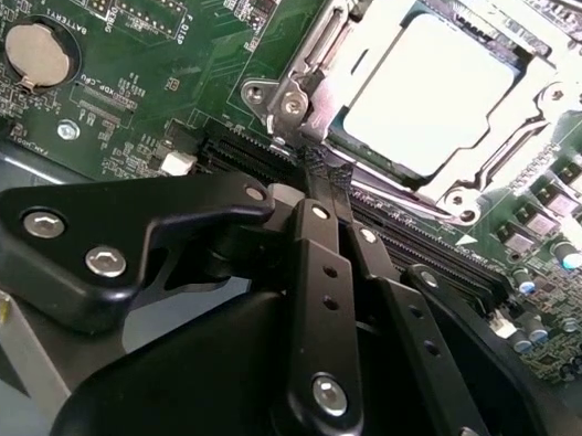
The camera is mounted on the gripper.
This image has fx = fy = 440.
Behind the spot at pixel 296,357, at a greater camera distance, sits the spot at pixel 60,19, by 68 mm.
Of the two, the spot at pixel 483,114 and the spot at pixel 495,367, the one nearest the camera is the spot at pixel 495,367.
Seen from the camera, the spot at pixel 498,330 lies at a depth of 181 mm.
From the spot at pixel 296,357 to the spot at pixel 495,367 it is 53 mm.
